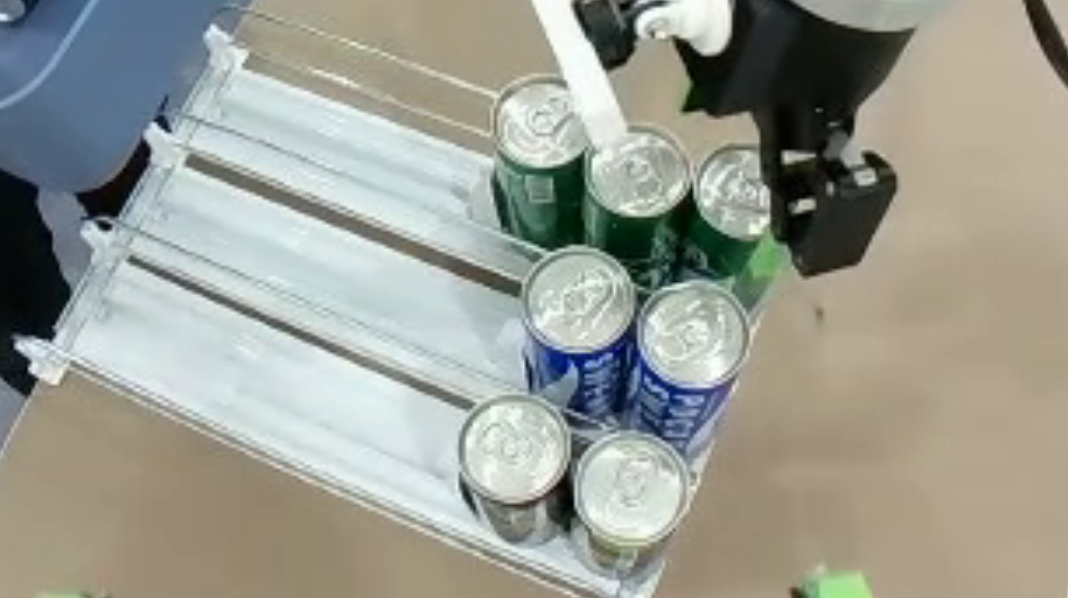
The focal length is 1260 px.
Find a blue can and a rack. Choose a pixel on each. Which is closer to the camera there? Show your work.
Blue can: pixel (579, 302), depth: about 56.8 cm
Rack: pixel (299, 292), depth: about 72.8 cm
Compare the depths: 56.8 < 72.8
Closer to the camera: blue can
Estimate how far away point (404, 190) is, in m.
0.75
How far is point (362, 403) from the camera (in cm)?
69.8
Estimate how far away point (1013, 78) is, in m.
0.76
